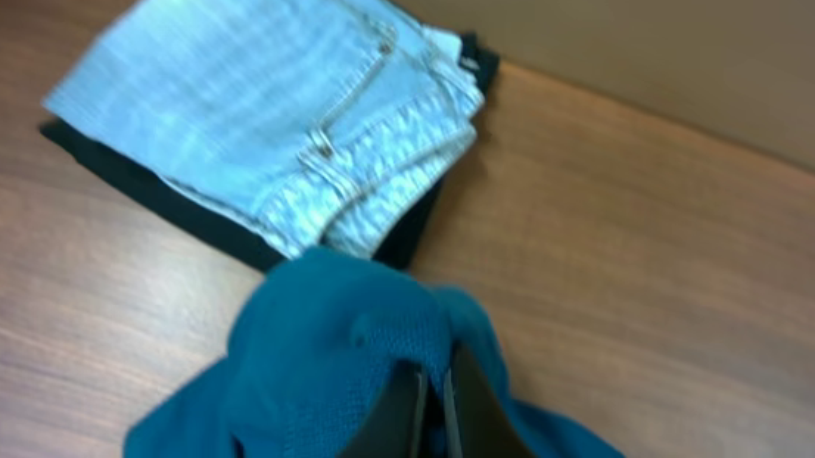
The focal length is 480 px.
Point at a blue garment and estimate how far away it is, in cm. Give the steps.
Position in the image: (266, 84)
Edge pixels: (136, 5), (433, 184)
Size in pixels = √((433 - 136)² + (184 - 5)²) = 347 px
Real size ≈ 27.4 cm
Distance = focal length · real size / size in pixels = 480 · 27.4 / 347 = 37.9 cm
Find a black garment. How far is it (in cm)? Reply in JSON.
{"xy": [137, 183], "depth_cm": 36.3}
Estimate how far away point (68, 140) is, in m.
0.373
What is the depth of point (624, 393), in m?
0.374
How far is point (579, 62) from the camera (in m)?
0.454
